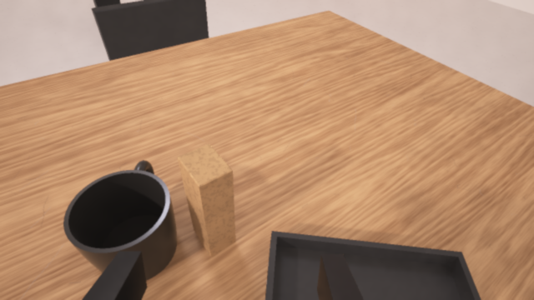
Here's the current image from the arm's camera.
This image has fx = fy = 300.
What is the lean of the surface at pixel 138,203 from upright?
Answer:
5 deg
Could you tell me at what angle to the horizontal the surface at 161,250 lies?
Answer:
86 deg
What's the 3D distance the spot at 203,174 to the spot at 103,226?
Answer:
131 millimetres
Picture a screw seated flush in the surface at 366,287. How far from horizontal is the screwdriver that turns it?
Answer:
90 deg
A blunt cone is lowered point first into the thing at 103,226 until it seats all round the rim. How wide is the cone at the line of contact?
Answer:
69 millimetres
